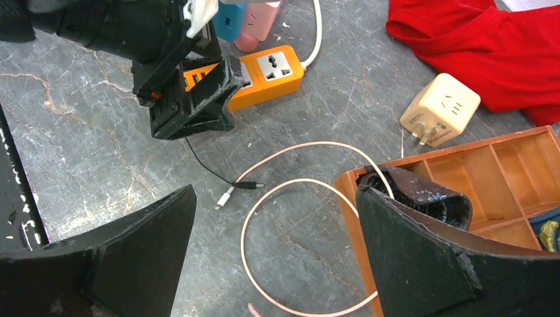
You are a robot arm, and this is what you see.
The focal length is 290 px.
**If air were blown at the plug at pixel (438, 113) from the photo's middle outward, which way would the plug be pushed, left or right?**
right

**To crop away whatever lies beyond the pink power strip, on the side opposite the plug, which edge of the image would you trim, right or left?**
left

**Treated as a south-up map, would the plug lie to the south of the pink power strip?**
no

